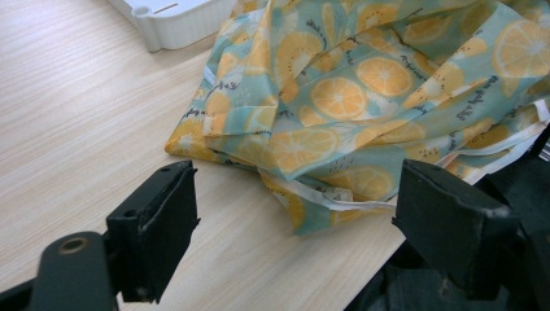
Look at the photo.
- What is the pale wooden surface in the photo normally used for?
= It is normally used as a flat place to set things down or work on.
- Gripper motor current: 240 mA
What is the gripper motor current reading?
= 240 mA
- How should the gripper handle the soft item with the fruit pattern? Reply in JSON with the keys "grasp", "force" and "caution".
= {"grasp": "pinch a raised fold of the material", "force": "gentle but firm", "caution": "lift slowly so it does not slip or snag"}
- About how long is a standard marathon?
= About 42.2 kilometres
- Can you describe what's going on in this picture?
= A crumpled, soft item printed with orange slices on a blue-green background lies on a light wood-grain surface, close to its edge. Two black gripper fingers reach in from the bottom of the view, and part of a white plastic object shows at the top left.
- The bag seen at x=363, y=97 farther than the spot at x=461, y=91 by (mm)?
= 88
